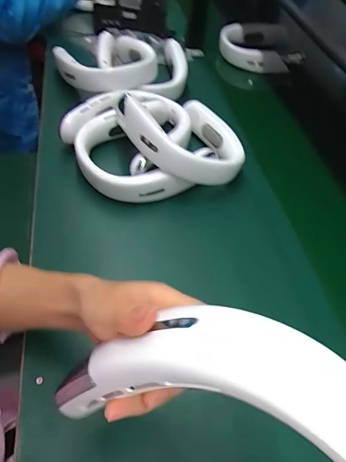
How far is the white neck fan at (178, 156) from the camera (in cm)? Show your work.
Edge pixels: (126, 94), (233, 180)
True size ~ 22.9 cm
Size in pixels = sqrt((233 - 126)**2 + (180 - 94)**2) = 137 px
Focal length ~ 340 px
Depth = focal length * true size / size in pixels = 340 * 22.9 / 137 = 56.8 cm
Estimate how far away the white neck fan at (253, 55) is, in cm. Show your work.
Edge pixels: (219, 39), (286, 39)
True size ~ 17.7 cm
Size in pixels = 286 - 219 = 67 px
Depth = focal length * true size / size in pixels = 340 * 17.7 / 67 = 89.8 cm
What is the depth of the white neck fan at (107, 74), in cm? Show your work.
Edge pixels: (57, 68), (157, 57)
True size ~ 20.4 cm
Size in pixels = sqrt((157 - 57)**2 + (68 - 57)**2) = 101 px
Depth = focal length * true size / size in pixels = 340 * 20.4 / 101 = 68.7 cm
